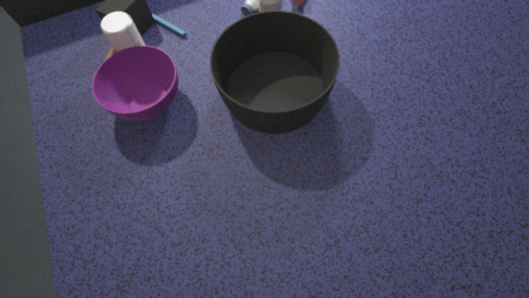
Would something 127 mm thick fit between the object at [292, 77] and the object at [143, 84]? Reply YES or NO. NO.
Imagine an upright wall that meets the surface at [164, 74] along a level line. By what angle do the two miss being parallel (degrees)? 40 degrees.
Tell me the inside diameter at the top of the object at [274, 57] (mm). 250 mm.
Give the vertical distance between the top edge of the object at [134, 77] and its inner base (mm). 77 mm.
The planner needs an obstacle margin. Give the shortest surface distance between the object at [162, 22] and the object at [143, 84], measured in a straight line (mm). 117 mm.
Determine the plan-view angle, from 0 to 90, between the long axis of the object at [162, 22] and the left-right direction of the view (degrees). 36 degrees.
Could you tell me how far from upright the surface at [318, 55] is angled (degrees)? 10 degrees.
